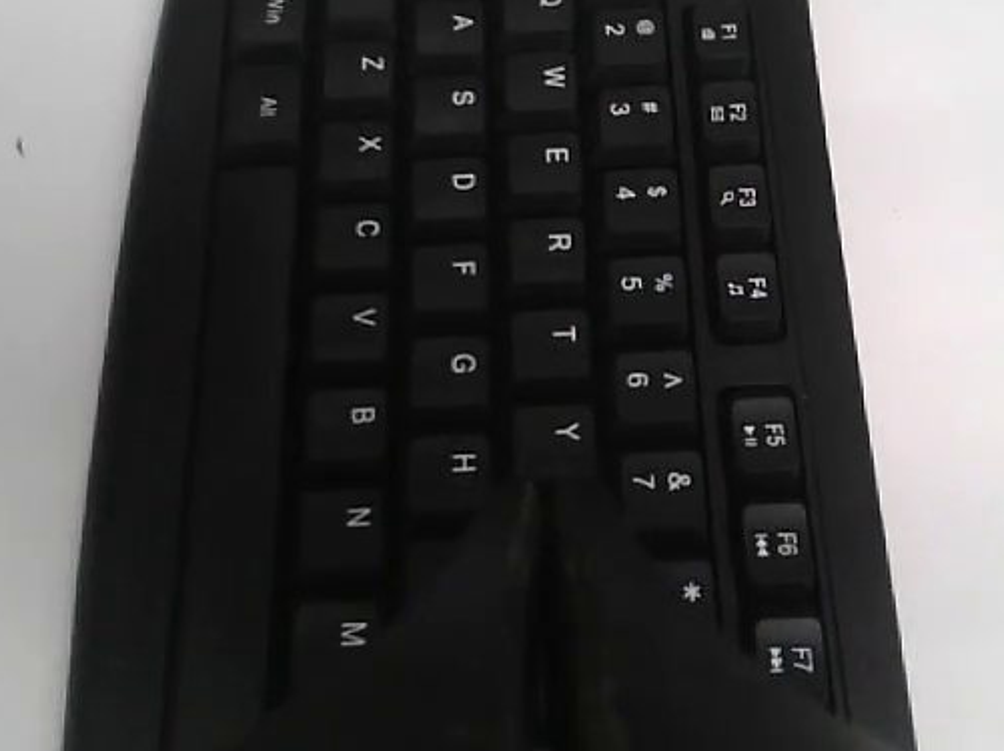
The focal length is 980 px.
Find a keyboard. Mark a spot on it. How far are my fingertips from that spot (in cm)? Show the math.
Where the fingertips would meet: at (544, 603), depth ≈ 12.0 cm
Keyboard: at (481, 207), depth ≈ 19.5 cm
Forward = object depth − fingertip depth = 19.5 − 12.0 = 7.5 cm
Right of the fingertips ≈ -1.1 cm
Down from the fingertips ≈ -5.7 cm
Distance = √(forward² + right² + down²) = √(7.5² + (-1.1)² + (-5.7)²) = 9.5 cm
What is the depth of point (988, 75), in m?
0.23
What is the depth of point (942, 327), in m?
0.21
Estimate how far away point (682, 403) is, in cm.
18.0
